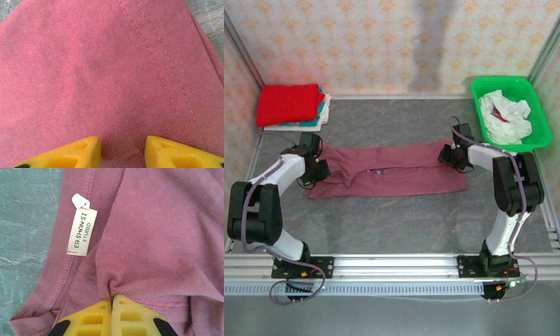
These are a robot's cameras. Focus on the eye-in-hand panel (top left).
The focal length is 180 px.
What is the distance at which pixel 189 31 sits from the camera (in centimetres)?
7.5

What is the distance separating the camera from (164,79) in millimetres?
82

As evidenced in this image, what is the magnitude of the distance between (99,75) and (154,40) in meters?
0.03

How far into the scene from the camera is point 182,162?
0.07 meters

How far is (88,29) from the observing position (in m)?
0.09

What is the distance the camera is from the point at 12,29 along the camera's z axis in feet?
0.36

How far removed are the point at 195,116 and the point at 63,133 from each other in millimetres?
73

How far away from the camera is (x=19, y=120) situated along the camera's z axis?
0.12 m

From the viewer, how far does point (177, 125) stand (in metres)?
0.08

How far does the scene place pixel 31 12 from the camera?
103 millimetres

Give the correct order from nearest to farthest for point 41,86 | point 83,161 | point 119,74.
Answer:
point 83,161 → point 119,74 → point 41,86

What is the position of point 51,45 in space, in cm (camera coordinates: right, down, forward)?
(-3.3, -2.1, 10.3)

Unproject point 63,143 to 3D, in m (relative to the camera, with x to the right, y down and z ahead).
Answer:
(-0.028, 0.035, 0.111)

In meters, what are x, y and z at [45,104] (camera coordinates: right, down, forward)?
(-0.039, 0.012, 0.112)

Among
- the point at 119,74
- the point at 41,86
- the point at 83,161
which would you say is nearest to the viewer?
the point at 83,161

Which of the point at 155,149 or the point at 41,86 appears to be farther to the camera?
the point at 41,86

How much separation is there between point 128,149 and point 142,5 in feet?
0.23

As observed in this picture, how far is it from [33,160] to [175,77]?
0.07 metres

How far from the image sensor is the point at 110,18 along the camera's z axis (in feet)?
0.28

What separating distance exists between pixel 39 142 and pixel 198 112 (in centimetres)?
9.4

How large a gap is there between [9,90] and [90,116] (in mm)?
59

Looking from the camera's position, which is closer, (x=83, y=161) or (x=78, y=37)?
(x=83, y=161)

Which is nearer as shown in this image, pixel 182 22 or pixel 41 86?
pixel 182 22
